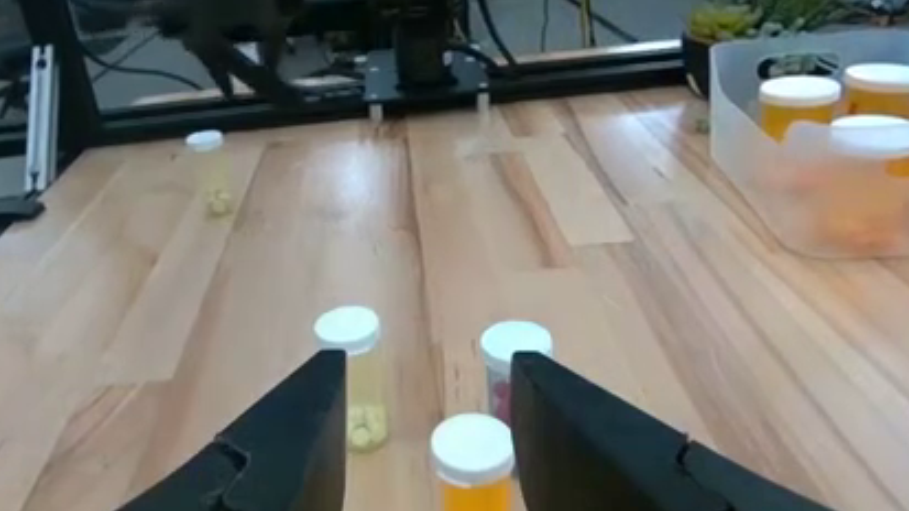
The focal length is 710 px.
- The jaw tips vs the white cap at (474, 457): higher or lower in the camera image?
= higher
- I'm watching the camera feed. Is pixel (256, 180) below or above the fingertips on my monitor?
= above
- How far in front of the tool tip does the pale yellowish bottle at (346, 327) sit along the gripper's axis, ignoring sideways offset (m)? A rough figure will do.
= 0.17
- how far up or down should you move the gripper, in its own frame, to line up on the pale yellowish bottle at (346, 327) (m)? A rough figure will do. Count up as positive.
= -0.08
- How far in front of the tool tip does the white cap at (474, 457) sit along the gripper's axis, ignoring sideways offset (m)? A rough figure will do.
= 0.09
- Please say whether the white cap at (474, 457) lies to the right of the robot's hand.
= yes
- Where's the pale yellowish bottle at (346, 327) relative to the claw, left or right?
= left
